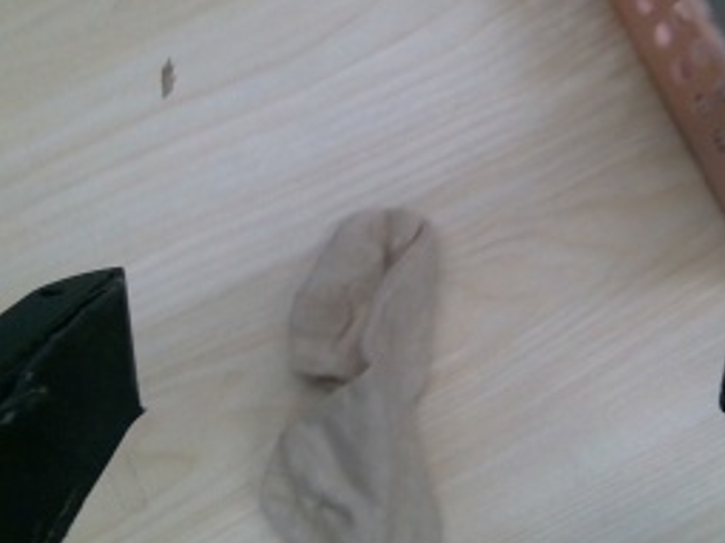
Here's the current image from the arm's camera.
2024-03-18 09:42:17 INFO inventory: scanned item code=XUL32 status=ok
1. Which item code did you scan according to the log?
XUL32
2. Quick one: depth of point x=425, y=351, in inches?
Around 9.4 inches
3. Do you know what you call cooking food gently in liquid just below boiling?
Simmering
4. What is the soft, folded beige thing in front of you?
It looks like a sock
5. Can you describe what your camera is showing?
A crumpled beige piece of fabric, like a sock, lies on a pale wood-grain surface between dark gripper fingers, with part of a pinkish-orange object with holes in the top right corner.
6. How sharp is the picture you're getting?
Rather blurry
